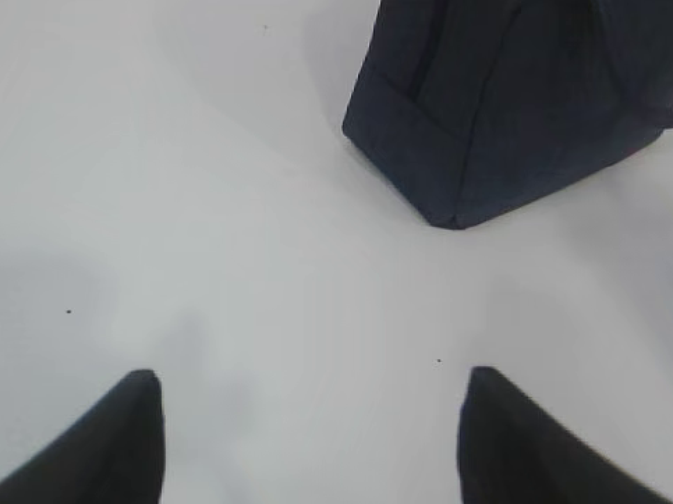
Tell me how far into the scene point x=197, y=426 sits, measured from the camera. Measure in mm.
Around 369 millimeters.
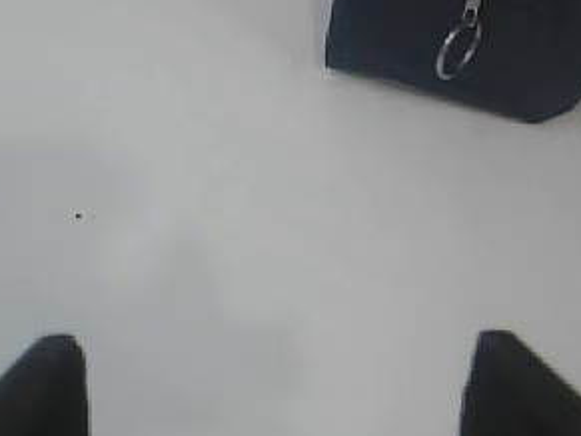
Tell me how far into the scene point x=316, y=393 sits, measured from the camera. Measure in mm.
Around 339 millimeters.
